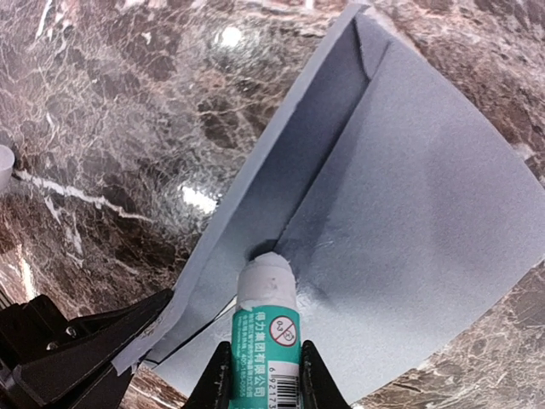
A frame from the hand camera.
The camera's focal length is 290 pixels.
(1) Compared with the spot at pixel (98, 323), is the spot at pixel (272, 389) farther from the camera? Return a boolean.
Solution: false
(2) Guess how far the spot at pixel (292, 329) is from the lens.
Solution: 8.5 centimetres
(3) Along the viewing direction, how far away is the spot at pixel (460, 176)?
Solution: 7.9 centimetres
